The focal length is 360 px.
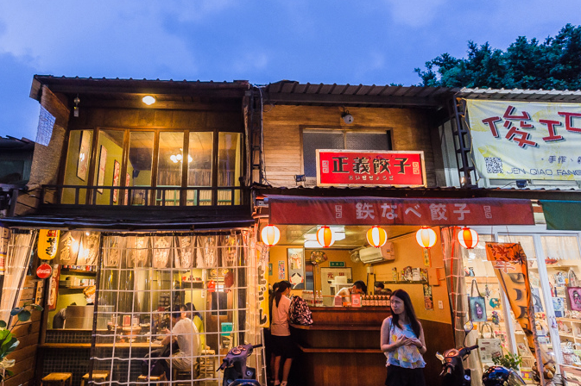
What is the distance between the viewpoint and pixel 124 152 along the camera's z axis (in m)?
9.20

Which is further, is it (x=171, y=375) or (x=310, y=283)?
(x=310, y=283)

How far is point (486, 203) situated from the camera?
26.7 feet

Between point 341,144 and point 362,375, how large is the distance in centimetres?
575

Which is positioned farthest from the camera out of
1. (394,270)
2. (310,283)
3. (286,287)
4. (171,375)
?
(310,283)

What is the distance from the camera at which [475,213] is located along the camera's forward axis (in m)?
8.02

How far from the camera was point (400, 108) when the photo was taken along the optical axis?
1090 centimetres

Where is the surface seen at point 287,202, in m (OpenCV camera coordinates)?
(-0.11, 0.19, 7.24)

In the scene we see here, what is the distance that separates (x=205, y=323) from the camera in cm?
795

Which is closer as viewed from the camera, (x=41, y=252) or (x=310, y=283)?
(x=41, y=252)

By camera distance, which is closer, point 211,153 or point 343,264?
point 211,153

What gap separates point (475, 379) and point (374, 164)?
523cm

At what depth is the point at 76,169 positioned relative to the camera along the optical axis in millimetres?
8791

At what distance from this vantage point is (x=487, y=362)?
8.63m

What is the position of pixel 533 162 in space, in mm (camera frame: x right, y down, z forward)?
(6071, -803, 10007)

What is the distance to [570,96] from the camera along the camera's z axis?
35.1 ft

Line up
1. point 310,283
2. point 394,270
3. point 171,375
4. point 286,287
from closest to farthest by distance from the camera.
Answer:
point 171,375, point 286,287, point 394,270, point 310,283

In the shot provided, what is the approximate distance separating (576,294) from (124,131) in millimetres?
12220

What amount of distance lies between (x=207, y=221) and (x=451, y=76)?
14302 mm

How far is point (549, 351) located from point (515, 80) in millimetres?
10699

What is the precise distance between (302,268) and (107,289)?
303 inches

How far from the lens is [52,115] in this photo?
26.6 ft

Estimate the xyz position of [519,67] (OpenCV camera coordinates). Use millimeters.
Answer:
(9051, -5082, 15605)
